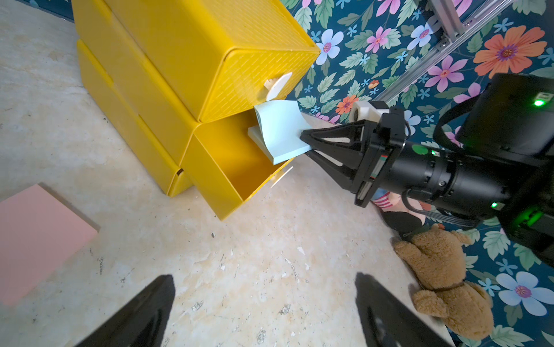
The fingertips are 19.9 centimeters off the table.
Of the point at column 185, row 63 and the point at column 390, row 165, the point at column 390, row 165 is higher.
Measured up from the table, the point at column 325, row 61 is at 15.2 centimeters.
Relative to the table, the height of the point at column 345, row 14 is 25.4 centimeters.
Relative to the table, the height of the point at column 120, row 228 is 0.0 centimeters.
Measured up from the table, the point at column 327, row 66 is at 14.6 centimeters.
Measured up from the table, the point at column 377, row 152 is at 23.3 centimeters.
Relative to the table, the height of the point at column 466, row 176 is 26.8 centimeters.
